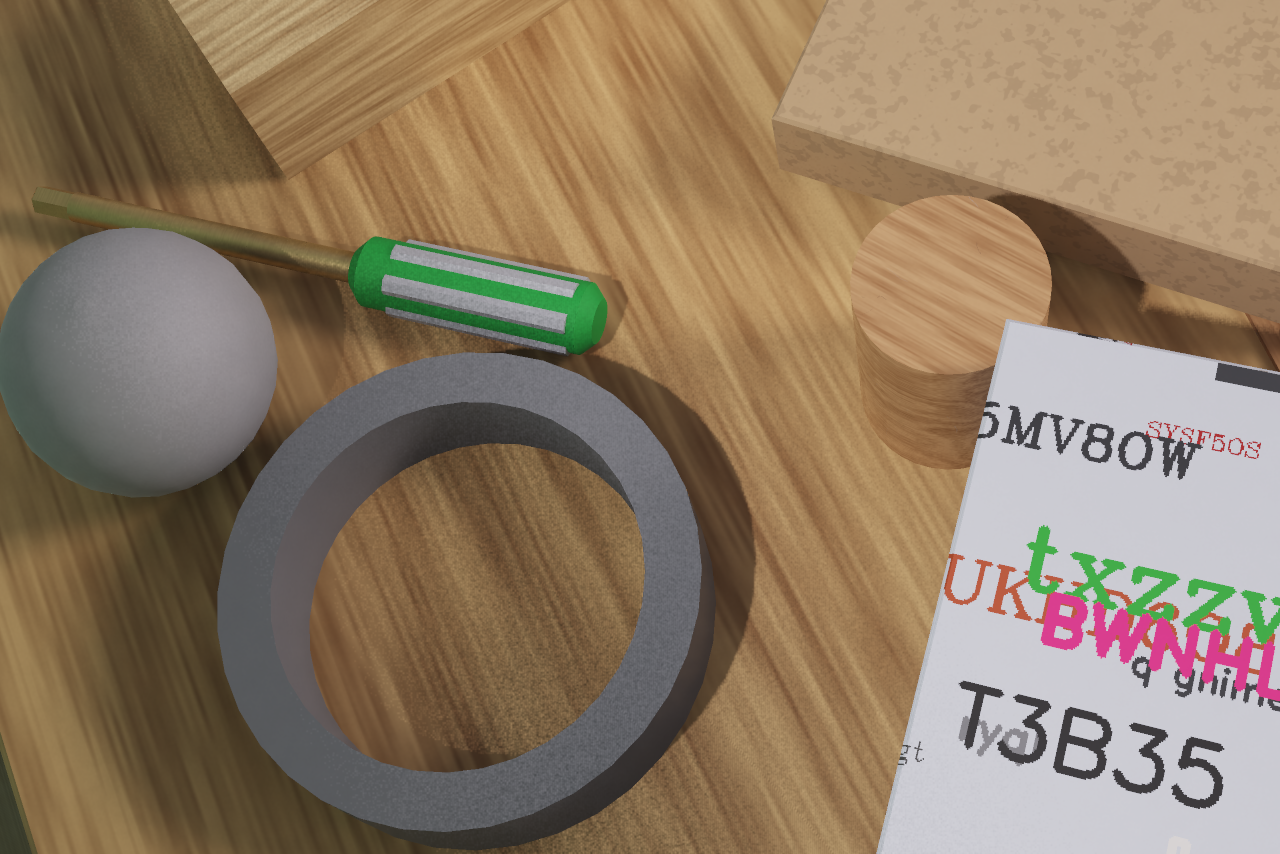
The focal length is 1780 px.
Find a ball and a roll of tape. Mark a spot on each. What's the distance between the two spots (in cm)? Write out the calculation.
Ball: at (137, 362), depth ~ 34.9 cm
Roll of tape: at (350, 472), depth ~ 37.4 cm
Offset across the image ~ 4.4 cm
Depth offset = 37.4 - 34.9 = 2.5 cm
Straight-line distance = sqrt(offset across the image**2 + depth offset**2) = sqrt(4.4**2 + 2.5**2) = 5.1 cm
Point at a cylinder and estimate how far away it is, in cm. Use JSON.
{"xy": [940, 319], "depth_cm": 32.7}
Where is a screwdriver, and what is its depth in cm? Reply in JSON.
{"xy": [391, 275], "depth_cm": 38.8}
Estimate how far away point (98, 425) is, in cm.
35.1
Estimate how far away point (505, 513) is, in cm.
38.1
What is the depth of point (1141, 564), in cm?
28.6
